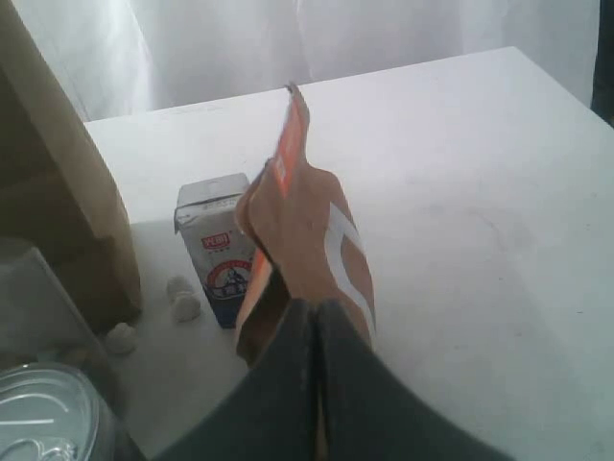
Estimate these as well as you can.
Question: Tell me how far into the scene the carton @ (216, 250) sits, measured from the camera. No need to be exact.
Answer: around 0.30m

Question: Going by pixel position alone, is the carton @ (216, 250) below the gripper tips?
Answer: no

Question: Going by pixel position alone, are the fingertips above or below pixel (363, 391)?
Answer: above

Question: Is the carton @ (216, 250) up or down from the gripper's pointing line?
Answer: down

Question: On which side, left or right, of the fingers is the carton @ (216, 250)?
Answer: left

